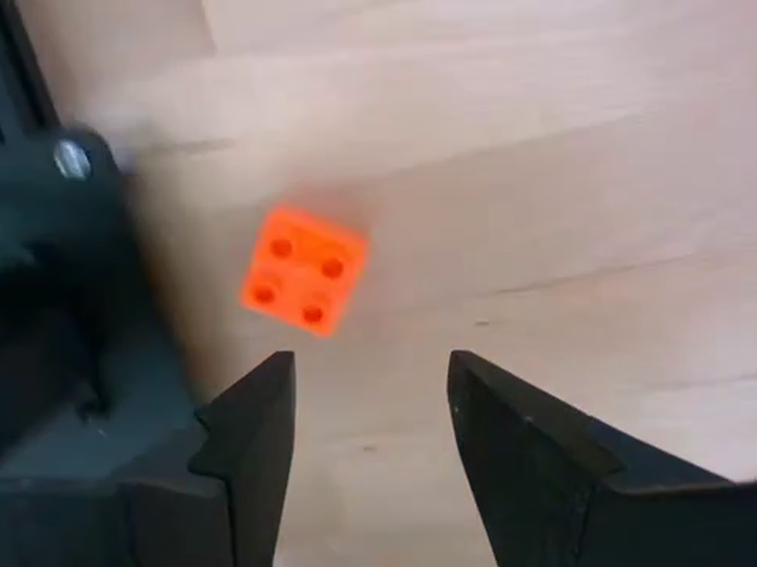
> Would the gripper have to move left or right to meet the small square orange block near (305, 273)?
It's left for the small square orange block near (305, 273).
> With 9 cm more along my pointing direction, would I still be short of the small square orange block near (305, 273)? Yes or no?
no
